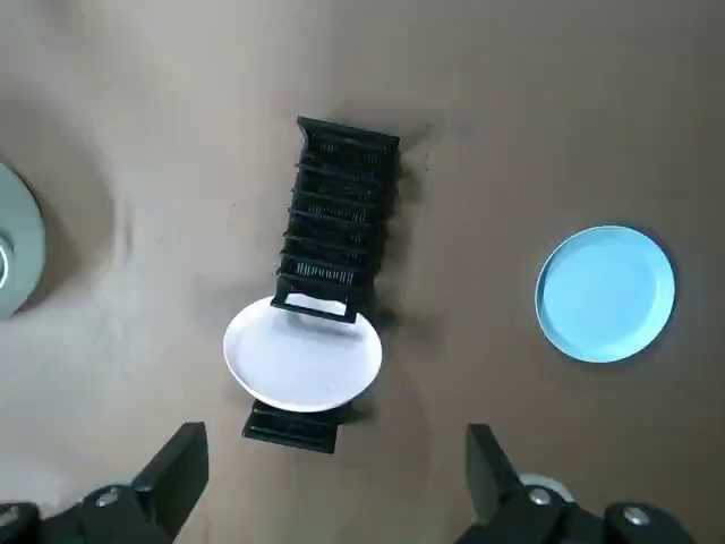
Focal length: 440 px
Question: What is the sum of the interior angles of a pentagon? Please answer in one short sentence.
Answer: The interior angles of a pentagon sum to 540 degrees.

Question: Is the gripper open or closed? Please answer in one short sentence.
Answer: The gripper is open.

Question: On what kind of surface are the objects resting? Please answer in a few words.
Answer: A smooth, brownish-beige surface

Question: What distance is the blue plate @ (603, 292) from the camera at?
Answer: Approx. 59 cm.

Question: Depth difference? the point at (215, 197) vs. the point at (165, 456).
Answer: Approx. 47 cm.

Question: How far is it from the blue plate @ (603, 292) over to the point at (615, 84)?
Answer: Approx. 27 cm.

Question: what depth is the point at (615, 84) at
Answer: Approx. 56 cm.

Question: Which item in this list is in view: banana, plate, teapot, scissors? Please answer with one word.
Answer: Plate

